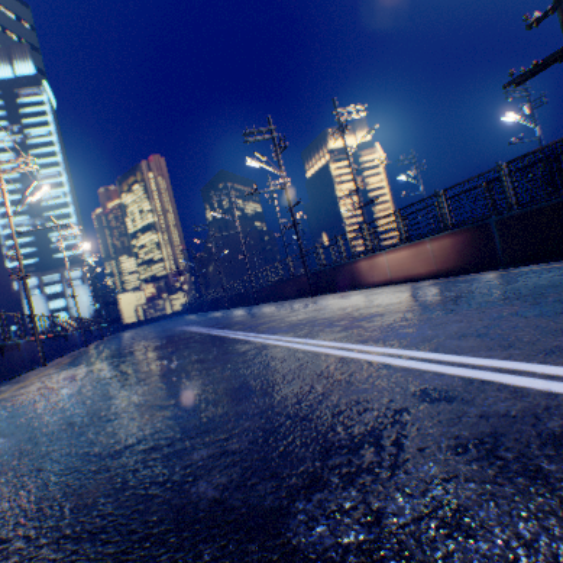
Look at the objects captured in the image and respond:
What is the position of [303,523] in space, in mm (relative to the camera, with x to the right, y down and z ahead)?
(78, 945, 1815)

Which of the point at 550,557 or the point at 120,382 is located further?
the point at 120,382

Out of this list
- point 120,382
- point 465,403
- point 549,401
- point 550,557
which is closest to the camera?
point 550,557

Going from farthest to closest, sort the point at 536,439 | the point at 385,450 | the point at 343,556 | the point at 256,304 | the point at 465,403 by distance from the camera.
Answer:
the point at 256,304 > the point at 465,403 > the point at 385,450 > the point at 536,439 > the point at 343,556

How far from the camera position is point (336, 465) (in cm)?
230

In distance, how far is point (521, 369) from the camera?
3.21 m

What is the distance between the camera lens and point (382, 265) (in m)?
18.2

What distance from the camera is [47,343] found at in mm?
23505

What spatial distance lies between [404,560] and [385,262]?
55.5 ft

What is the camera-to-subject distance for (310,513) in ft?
6.18

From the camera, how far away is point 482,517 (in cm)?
161

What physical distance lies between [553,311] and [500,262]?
8248mm

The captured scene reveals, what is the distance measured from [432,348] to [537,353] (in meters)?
1.15

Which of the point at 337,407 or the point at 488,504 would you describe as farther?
the point at 337,407

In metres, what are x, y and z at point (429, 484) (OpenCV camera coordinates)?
(0.59, 0.82, 1.92)

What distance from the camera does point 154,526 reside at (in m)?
2.06

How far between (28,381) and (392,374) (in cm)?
1264

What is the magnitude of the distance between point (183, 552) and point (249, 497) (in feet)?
1.44

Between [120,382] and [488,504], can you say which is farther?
[120,382]

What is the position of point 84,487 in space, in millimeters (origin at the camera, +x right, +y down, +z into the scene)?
(-1228, 1281, 2785)

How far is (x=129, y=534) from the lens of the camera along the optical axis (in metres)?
2.02

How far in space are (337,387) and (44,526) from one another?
2332 mm

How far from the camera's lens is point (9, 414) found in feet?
22.5
